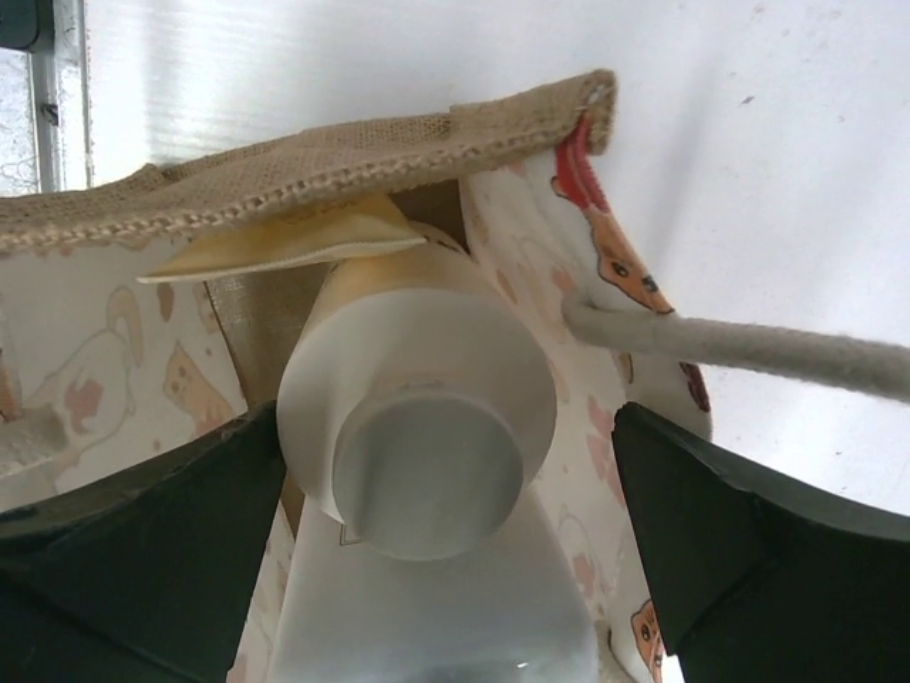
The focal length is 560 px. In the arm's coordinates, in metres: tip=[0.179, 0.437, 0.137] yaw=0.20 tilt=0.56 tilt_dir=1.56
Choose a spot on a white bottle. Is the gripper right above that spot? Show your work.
White bottle: at (415, 406)
Going straight down, the gripper lands at: (451, 410)
Gap right in the picture ≈ -0.011 m
Gap up in the picture ≈ 0.020 m
Picture right, in the arm's axes = (cos(yaw), sin(yaw)) = (cos(0.20), sin(0.20)) = (0.980, 0.199)
Picture up, in the arm's axes = (-sin(yaw), cos(yaw)) = (-0.199, 0.980)
Move = gap right × picture right + gap up × picture up = -0.011 × (0.980, 0.199) + 0.020 × (-0.199, 0.980) = (-0.015, 0.017) m
New position = tip + move = (0.179, 0.437) + (-0.015, 0.017) = (0.164, 0.454) m
Distance to move = √((-0.015)² + 0.017²) = 0.023 m
Lined up (within 0.02 m)? 0.023 ≥ 0.02, so no
